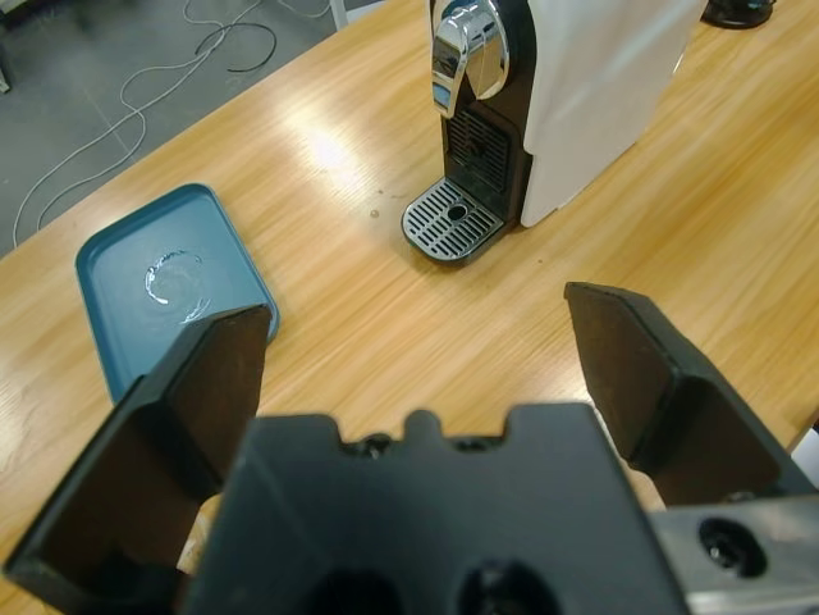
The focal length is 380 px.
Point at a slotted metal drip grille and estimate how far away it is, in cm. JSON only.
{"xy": [444, 237], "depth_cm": 35.7}
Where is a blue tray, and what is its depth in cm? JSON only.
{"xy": [169, 265], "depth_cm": 40.8}
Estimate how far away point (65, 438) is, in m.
0.349
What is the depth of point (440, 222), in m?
0.364
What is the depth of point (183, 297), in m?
0.392
